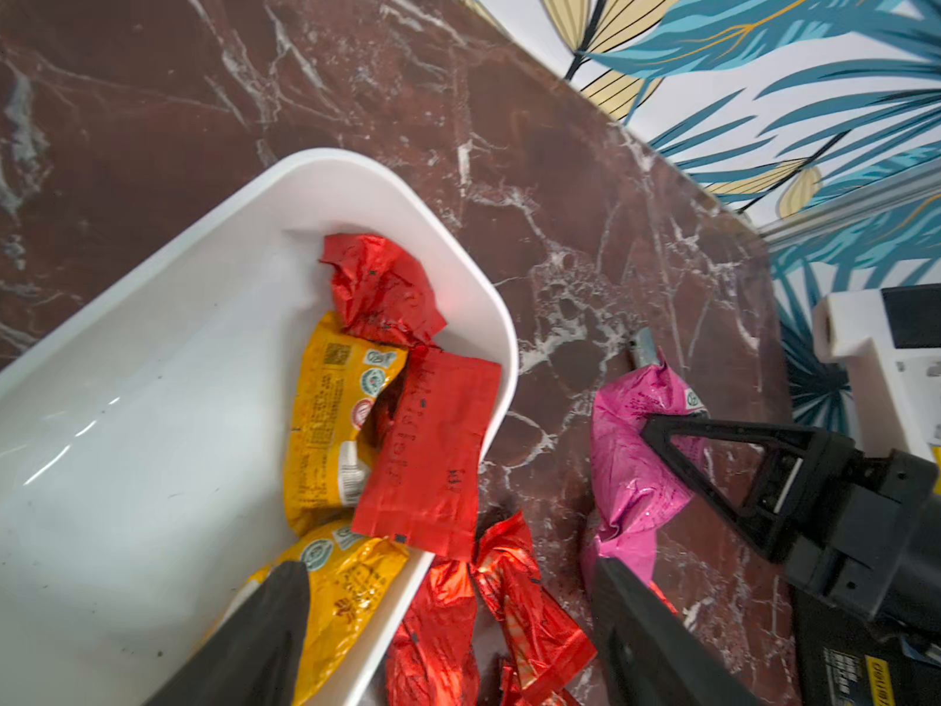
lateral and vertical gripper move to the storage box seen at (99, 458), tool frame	left: 157 millimeters, down: 32 millimeters
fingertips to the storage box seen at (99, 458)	177 millimeters
